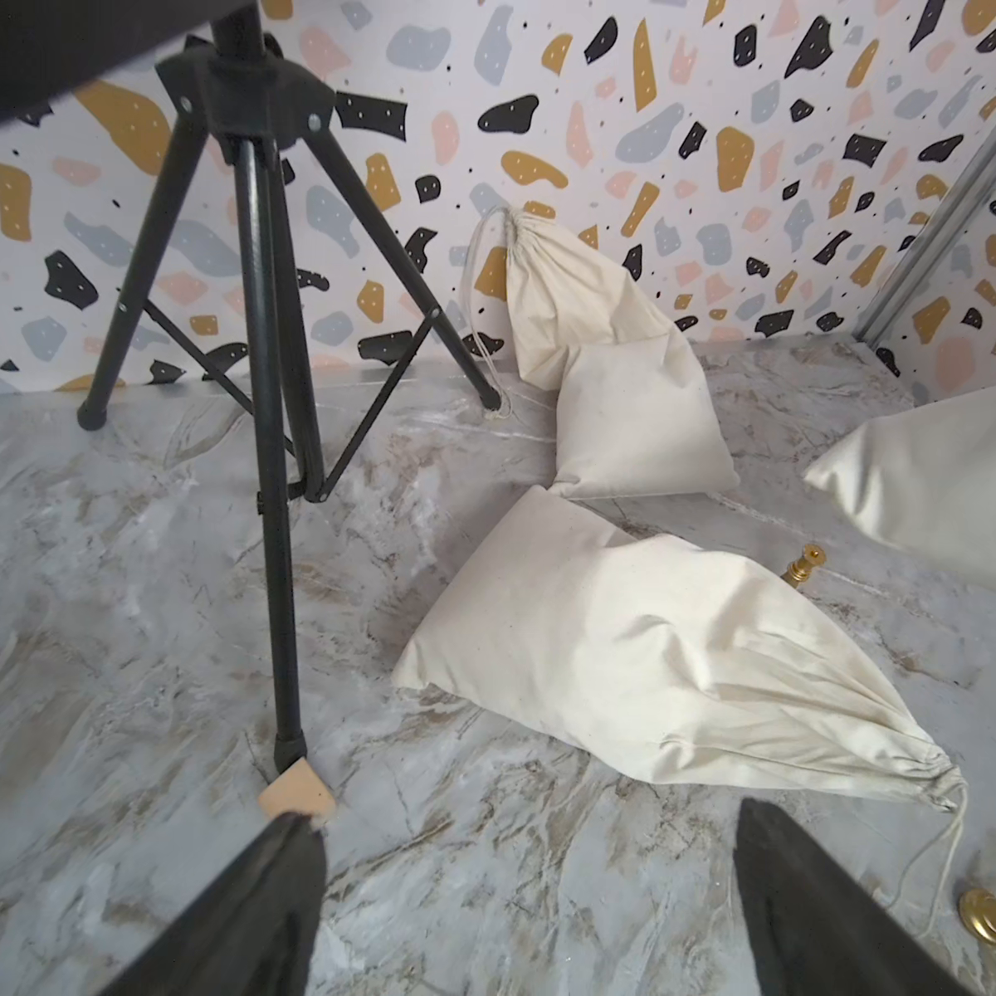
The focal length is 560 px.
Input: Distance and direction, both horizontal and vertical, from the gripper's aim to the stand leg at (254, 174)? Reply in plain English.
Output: Needs 109 mm to the left and 102 mm up to point at the stand leg at (254, 174).
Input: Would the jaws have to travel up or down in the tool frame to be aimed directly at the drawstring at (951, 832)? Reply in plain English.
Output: In gripper coordinates, the vertical direction toward the drawstring at (951, 832) is down.
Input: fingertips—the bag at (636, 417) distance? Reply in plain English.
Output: 383 mm.
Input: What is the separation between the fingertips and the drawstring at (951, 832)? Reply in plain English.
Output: 448 mm from the fingertips.
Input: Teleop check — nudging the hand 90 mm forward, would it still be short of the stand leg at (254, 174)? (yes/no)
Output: yes
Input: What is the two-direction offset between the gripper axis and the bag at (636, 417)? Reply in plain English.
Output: The alignment correction needed for the bag at (636, 417) in the end effector's frame is 85 mm to the right and 47 mm down.
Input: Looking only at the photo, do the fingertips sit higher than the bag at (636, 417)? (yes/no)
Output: No.
